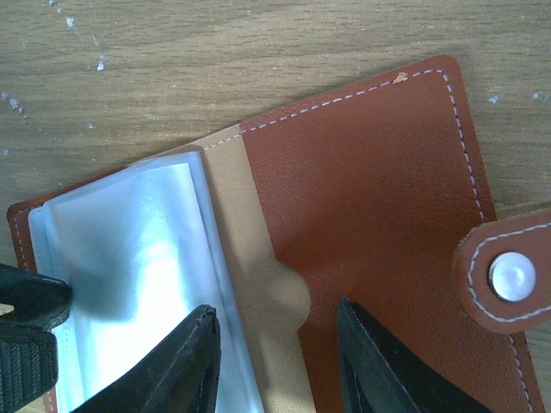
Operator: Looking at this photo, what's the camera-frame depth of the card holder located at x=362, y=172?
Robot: roughly 92 millimetres
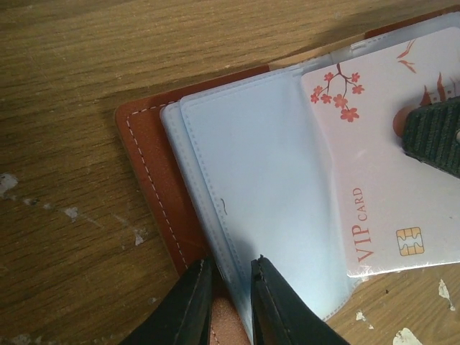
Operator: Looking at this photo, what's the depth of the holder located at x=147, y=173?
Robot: roughly 90 millimetres
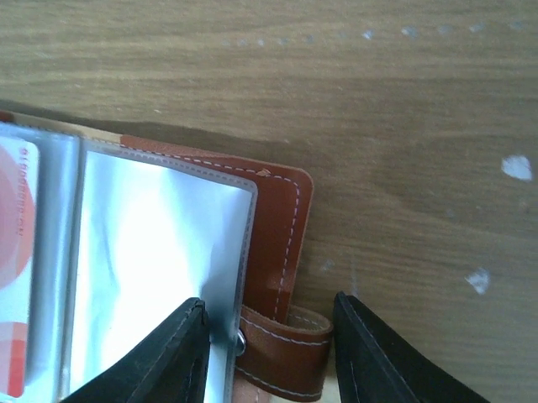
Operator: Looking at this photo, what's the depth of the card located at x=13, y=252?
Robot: roughly 101 millimetres
